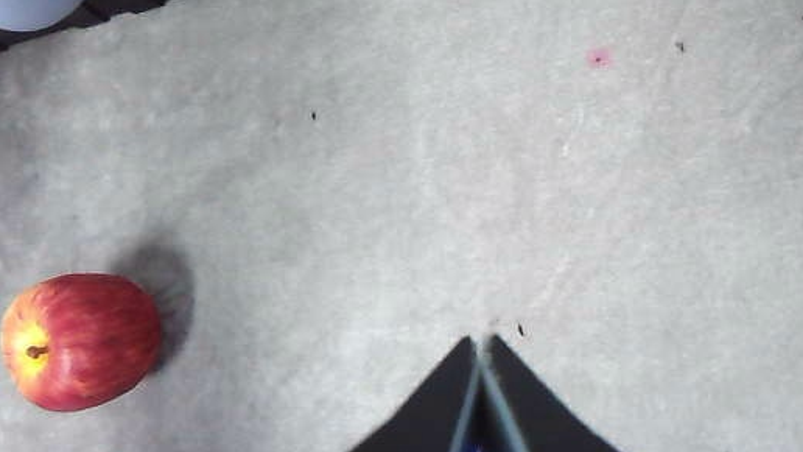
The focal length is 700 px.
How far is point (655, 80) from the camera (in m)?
0.320
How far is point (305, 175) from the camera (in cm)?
38.7
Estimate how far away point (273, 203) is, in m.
0.393
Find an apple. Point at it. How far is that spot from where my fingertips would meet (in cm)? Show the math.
Where the fingertips would meet: pixel (483, 353), depth ≈ 13.4 cm
Apple: pixel (78, 332), depth ≈ 35.7 cm
Forward = object depth - fingertip depth = 35.7 - 13.4 = 22.3 cm
Right of the fingertips ≈ -20.5 cm
Down from the fingertips ≈ 3.3 cm
Total distance = √(forward² + right² + down²) = √(22.3² + (-20.5)² + 3.3²) = 30.5 cm
